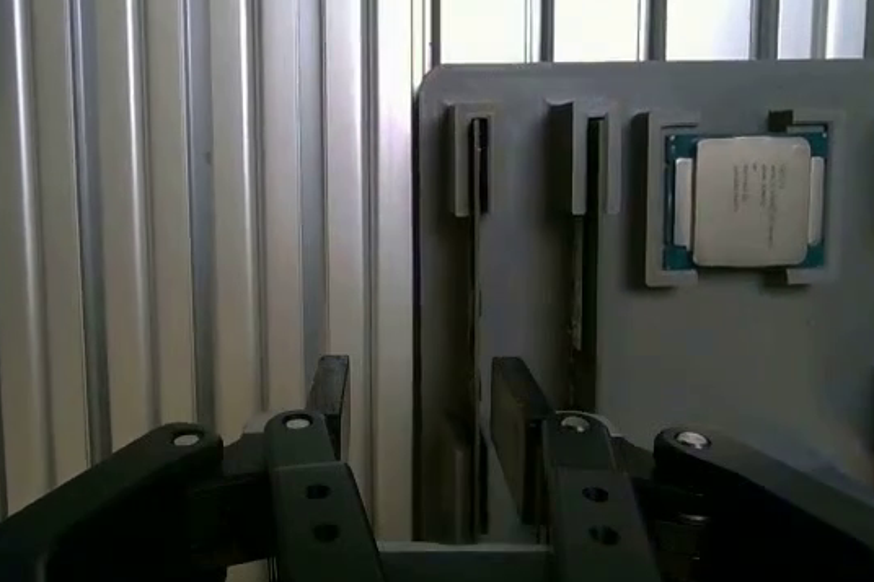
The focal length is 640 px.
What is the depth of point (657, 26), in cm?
22.6
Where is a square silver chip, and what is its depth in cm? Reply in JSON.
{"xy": [752, 178], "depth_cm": 20.5}
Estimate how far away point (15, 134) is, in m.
0.23
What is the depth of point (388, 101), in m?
0.23
